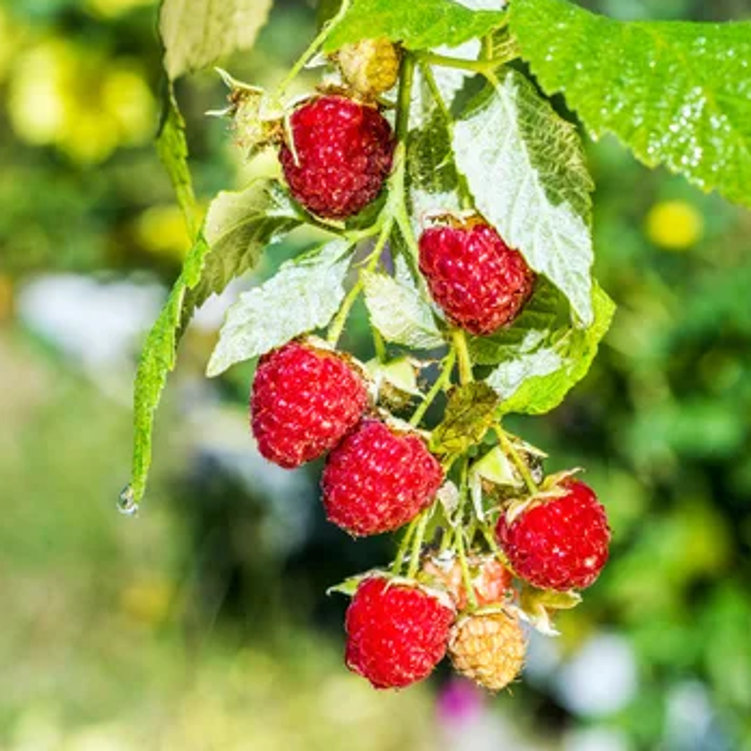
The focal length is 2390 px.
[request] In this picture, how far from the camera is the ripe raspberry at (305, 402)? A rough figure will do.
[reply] about 0.39 metres
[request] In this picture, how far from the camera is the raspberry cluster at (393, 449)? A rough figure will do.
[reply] about 0.38 metres
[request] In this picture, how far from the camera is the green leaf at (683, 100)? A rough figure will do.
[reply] about 0.35 metres
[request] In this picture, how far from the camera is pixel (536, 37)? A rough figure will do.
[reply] about 0.36 metres
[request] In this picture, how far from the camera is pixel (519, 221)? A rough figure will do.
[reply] about 0.36 metres
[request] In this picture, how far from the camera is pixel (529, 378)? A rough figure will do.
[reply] about 0.37 metres
